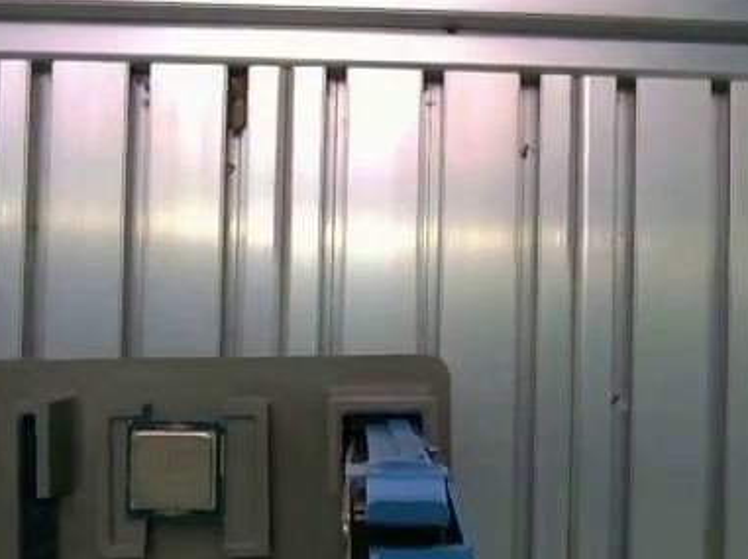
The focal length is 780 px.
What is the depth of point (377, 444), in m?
0.223
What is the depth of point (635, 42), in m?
0.322
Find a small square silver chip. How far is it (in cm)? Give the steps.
Position in the image: (173, 465)
Edges: (172, 426), (172, 514)
Size in the image = 514 - 426 = 88 px
Real size: about 3.3 cm
Depth = focal length * real size / size in the image = 780 * 3.3 / 88 = 29.2 cm
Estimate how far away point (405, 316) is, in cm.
31.6
